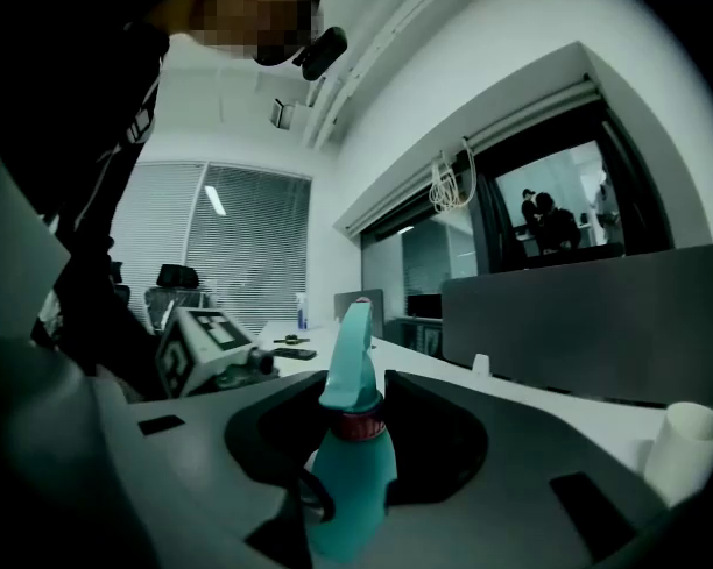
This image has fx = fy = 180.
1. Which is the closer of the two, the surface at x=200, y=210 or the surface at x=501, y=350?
The surface at x=501, y=350 is closest.
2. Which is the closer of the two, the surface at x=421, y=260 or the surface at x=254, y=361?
The surface at x=254, y=361 is closest.
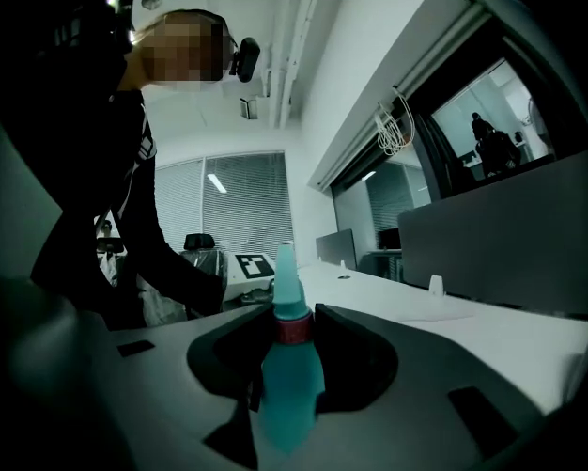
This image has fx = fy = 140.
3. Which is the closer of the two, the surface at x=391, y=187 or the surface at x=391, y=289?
The surface at x=391, y=289 is closest.
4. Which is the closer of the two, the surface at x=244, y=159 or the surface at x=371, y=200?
The surface at x=371, y=200 is closest.
